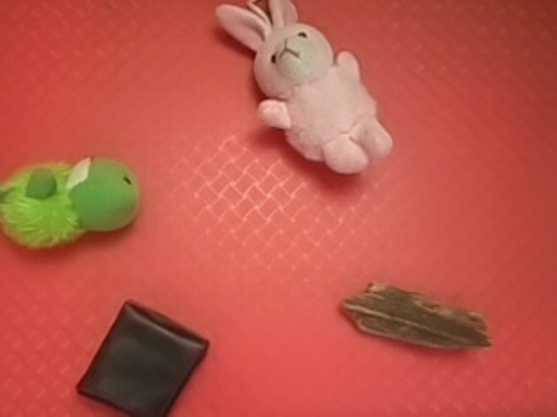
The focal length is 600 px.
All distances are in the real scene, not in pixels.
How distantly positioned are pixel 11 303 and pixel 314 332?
5.83 inches

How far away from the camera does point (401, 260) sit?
0.296 metres

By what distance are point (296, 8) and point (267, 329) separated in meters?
0.163

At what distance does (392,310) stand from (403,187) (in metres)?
0.064

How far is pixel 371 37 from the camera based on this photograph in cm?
31.9

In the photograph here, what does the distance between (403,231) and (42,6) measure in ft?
0.710

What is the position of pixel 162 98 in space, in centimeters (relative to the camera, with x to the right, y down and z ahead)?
(-5.8, -5.5, 30.4)

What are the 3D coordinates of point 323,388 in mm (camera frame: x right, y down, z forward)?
(22, 86, 281)

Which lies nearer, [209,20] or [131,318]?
[131,318]

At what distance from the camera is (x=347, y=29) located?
0.319 metres

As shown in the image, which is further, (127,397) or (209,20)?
(209,20)

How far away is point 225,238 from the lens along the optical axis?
0.960ft

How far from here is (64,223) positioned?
0.821 feet

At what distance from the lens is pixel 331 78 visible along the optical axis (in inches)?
10.95

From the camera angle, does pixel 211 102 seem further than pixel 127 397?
Yes

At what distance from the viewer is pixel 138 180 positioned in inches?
11.62

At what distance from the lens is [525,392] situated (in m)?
0.287

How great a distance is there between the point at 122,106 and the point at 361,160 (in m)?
0.122

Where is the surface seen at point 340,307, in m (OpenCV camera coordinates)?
(0.030, 0.047, 0.290)

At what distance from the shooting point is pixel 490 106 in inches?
12.46

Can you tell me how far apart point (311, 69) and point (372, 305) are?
0.110m
